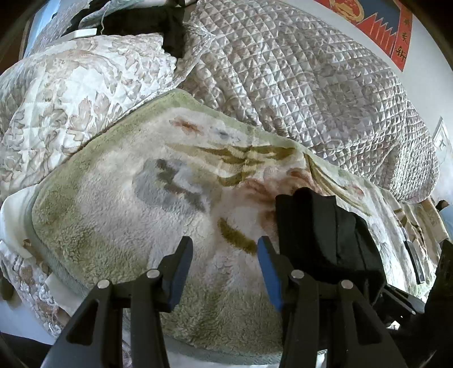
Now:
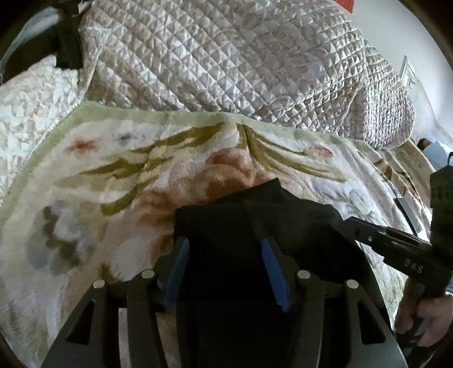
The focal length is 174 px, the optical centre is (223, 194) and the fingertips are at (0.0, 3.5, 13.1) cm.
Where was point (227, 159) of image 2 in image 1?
[301, 175]
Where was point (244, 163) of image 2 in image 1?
[311, 182]
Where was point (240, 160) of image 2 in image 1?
[308, 178]
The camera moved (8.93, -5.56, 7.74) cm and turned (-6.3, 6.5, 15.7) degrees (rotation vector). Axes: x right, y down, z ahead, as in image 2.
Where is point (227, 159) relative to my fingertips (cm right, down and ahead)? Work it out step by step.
Same point in image 1: (301, 175)
Lens distortion: too large to triangulate
Estimated depth ≈ 24.0 cm
Right of the camera = (x - centre x) × depth / focal length = (227 - 223) × 24.0 / 174 = 0.6 cm
Down from the camera = (y - centre y) × depth / focal length = (159 - 194) × 24.0 / 174 = -4.8 cm
Offset = (right, down, depth) - fingertips = (0.6, -4.8, 24.0) - (0.0, 3.5, 13.1) = (0.6, -8.3, 10.9) cm
Is that point where the fingertips would close? no
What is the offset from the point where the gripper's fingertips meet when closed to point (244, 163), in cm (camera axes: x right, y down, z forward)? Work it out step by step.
Same point in image 1: (311, 182)
Lens distortion: too large to triangulate
Estimated depth ≈ 24.2 cm
Right of the camera = (x - centre x) × depth / focal length = (244 - 223) × 24.2 / 174 = 2.9 cm
Down from the camera = (y - centre y) × depth / focal length = (163 - 194) × 24.2 / 174 = -4.3 cm
Offset = (right, down, depth) - fingertips = (2.9, -4.3, 24.2) - (0.0, 3.5, 13.1) = (2.9, -7.8, 11.1) cm
Is that point where the fingertips would close? no
